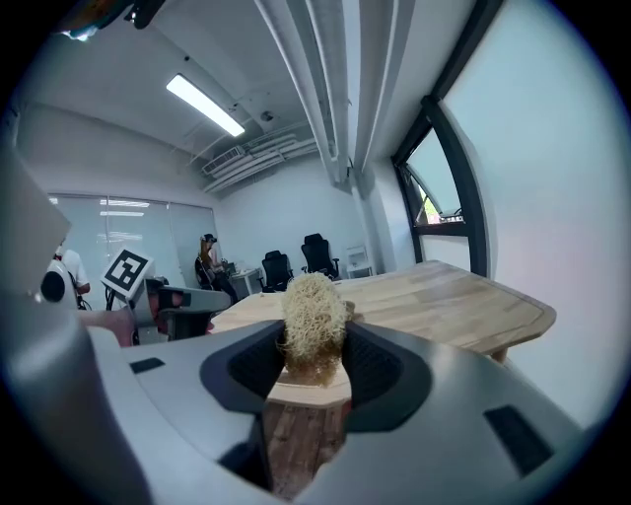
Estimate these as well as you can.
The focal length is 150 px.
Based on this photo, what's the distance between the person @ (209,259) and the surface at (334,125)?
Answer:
about 2.57 m
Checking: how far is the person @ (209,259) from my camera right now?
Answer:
about 2.17 m
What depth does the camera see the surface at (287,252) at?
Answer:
about 3.04 m
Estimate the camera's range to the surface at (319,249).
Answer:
about 2.83 m
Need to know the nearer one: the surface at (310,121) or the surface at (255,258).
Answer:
the surface at (310,121)
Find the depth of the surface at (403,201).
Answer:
about 1.57 m
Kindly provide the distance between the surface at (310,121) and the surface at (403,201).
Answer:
about 1.32 m
